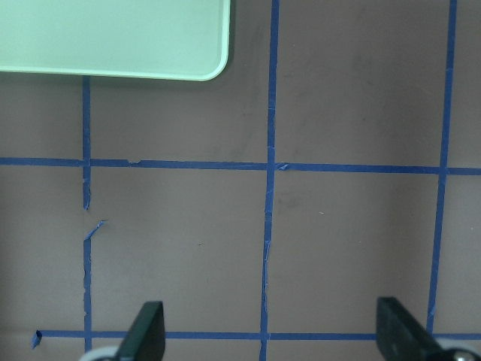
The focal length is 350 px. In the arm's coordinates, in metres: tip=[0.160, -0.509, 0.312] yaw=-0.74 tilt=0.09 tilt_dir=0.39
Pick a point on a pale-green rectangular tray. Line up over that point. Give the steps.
Pale-green rectangular tray: at (112, 37)
Going straight down, the gripper lands at: (244, 219)
Gap right in the image ~ -0.163 m
Gap up in the image ~ 0.238 m
Image right, in the arm's axes = (cos(yaw), sin(yaw)) = (cos(-0.74), sin(-0.74)) = (0.738, -0.674)
Image up, in the arm's axes = (-sin(yaw), cos(yaw)) = (0.674, 0.738)
Move = gap right * image right + gap up * image up = -0.163 * (0.738, -0.674) + 0.238 * (0.674, 0.738) = (0.040, 0.286) m
Target = tip + move = (0.160, -0.509) + (0.040, 0.286) = (0.200, -0.223) m
Length of the move = sqrt(0.040**2 + 0.286**2) = 0.289 m
Lined up to begin with (within 0.02 m)? 0.289 >= 0.02, so no
